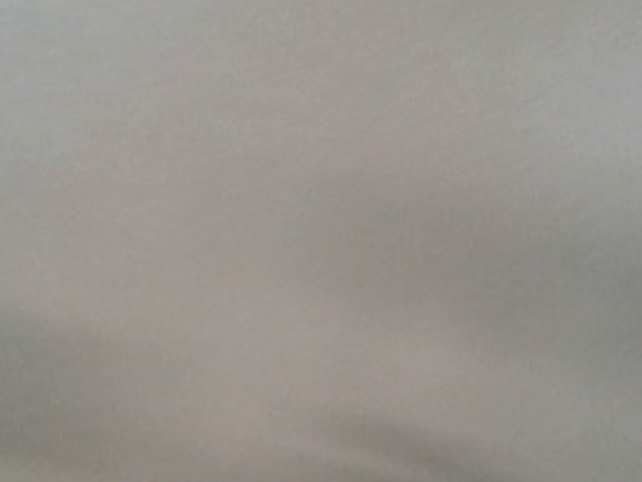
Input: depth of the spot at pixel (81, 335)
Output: Around 23.9cm.
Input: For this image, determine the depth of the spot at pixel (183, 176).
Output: Around 23.3cm.
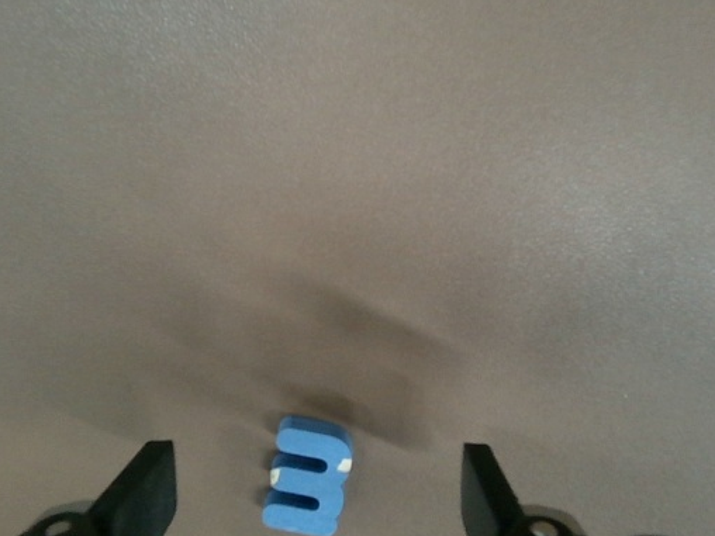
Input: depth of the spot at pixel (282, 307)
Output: Around 16.2cm.
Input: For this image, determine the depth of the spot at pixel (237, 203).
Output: Around 15.5cm.
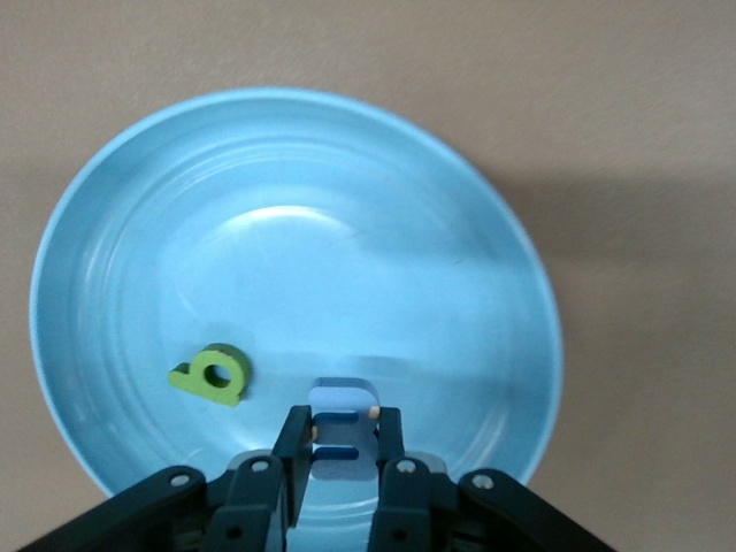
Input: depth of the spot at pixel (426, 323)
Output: Around 17.7cm.
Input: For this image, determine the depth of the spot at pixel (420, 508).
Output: Around 9.5cm.
